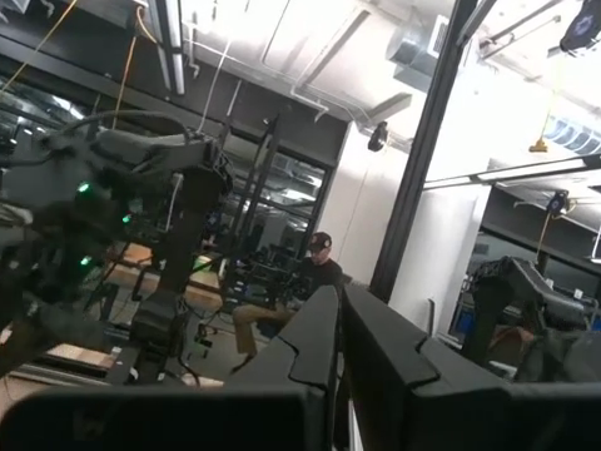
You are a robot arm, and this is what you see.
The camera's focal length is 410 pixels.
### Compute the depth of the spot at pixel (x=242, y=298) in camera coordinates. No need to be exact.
Around 232 cm.

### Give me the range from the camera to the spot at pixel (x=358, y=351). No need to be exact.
8 cm.

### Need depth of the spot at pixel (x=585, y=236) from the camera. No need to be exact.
It's about 519 cm away.

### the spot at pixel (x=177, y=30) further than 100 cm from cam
Yes

